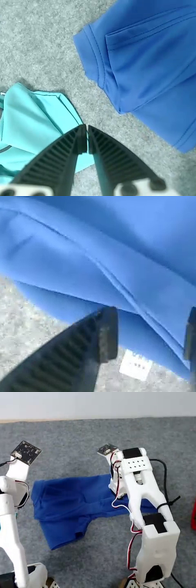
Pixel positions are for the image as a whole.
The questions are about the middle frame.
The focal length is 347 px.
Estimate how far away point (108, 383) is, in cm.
19.9
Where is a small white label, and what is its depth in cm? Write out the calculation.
Location: (137, 366)
Opposite edges: (122, 360), (148, 371)
Apparent size = √((148 - 122)² + (371 - 360)²) = 28 px
Physical size ≈ 1.6 cm
Distance = focal length · physical size / apparent size = 347 · 1.6 / 28 = 19.8 cm
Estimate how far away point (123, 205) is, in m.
0.147
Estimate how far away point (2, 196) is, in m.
0.144
